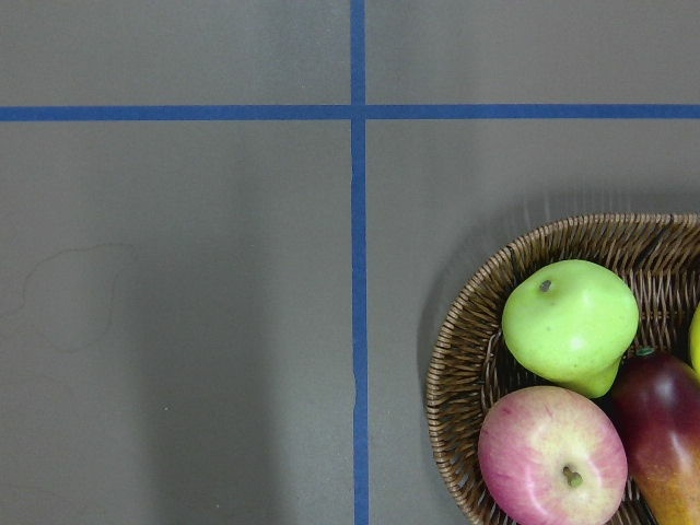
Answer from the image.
Operator: Tell me how far it is between the basket at (x=459, y=362) and the green pear at (x=569, y=322). Tell me briefly.
Robot: I'd say 7.7 centimeters.
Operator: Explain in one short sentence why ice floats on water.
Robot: Ice floats because it is less dense than liquid water.
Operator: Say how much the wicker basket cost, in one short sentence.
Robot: I can't tell what the basket cost from a photo.
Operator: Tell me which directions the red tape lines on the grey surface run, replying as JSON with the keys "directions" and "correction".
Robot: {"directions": ["horizontal", "vertical"], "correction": "The tape lines are blue, not red."}
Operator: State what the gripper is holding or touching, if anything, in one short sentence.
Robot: No gripper is visible in the photo, and nothing is seen being held or touched by one.
